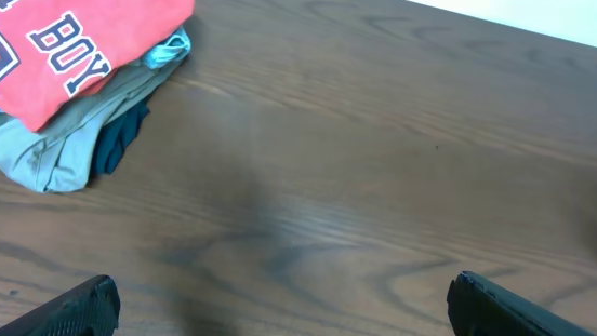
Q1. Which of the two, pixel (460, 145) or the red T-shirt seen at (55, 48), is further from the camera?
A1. pixel (460, 145)

